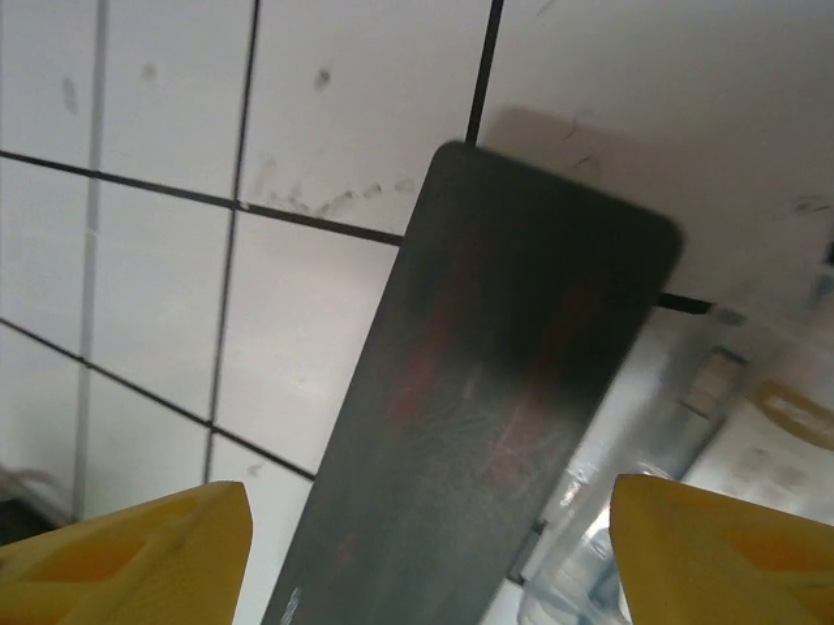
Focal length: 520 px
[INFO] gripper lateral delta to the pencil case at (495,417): Right 2.1 centimetres.
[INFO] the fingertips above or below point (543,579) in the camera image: Above.
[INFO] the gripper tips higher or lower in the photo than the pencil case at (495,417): Lower.
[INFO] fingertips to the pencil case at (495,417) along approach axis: 5.3 centimetres.
